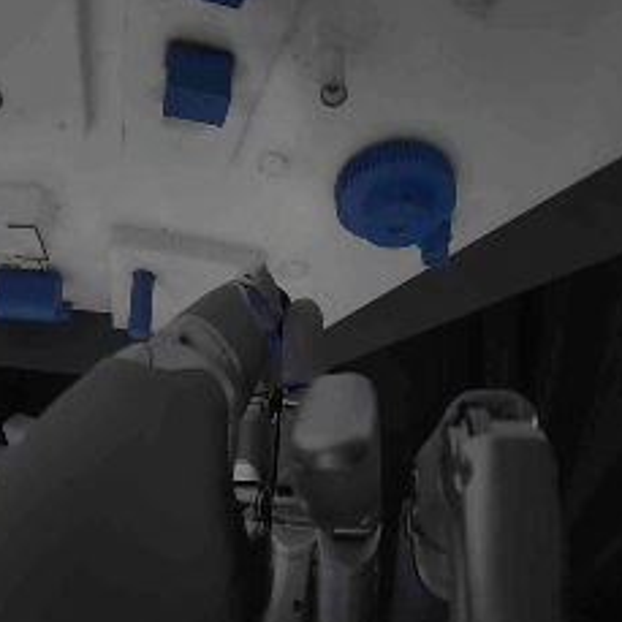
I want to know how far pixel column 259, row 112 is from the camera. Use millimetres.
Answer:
Roughly 151 mm.
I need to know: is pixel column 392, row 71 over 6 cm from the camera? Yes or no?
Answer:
Yes.
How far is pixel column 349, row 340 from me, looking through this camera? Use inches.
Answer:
Its depth is about 16.6 in.
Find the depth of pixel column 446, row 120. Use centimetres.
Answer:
Close to 15.5 cm.
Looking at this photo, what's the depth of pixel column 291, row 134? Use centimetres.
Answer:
16.4 cm, roughly.
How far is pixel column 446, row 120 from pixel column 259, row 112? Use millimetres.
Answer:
Estimated: 79 mm.
